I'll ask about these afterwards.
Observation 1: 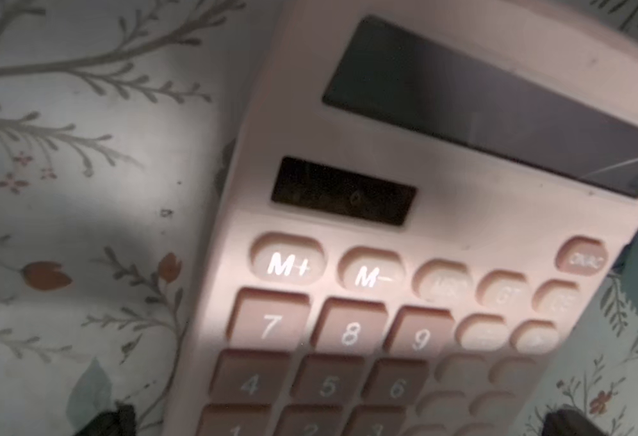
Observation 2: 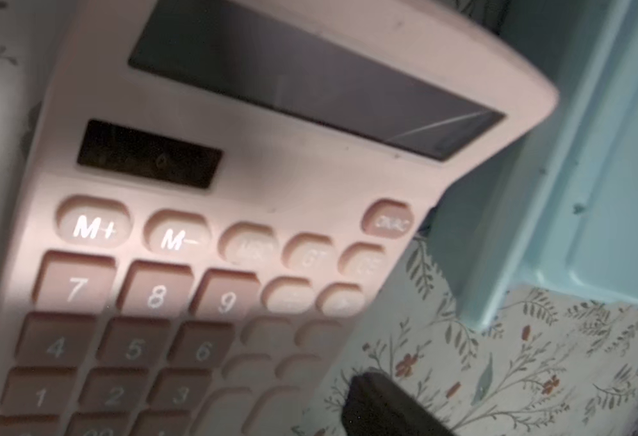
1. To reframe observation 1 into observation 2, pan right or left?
Right.
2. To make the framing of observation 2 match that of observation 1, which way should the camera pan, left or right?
Left.
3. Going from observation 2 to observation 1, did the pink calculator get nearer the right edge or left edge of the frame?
Right edge.
